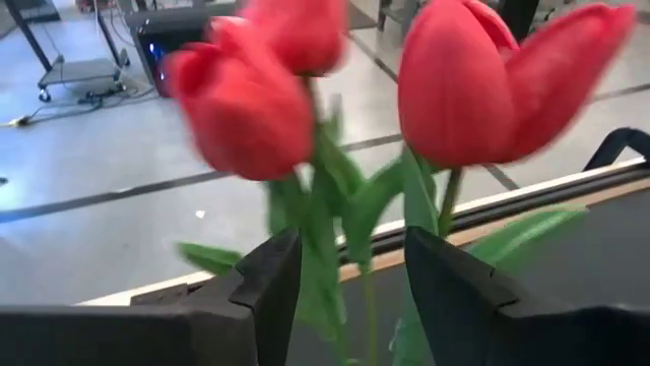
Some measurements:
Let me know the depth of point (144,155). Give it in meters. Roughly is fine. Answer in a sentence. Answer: In this image, the depth of point (144,155) is roughly 2.2 m.
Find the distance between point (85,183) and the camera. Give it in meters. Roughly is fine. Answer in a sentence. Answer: The distance from the camera to point (85,183) comes out to 2.0 m.
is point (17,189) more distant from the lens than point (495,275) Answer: Yes
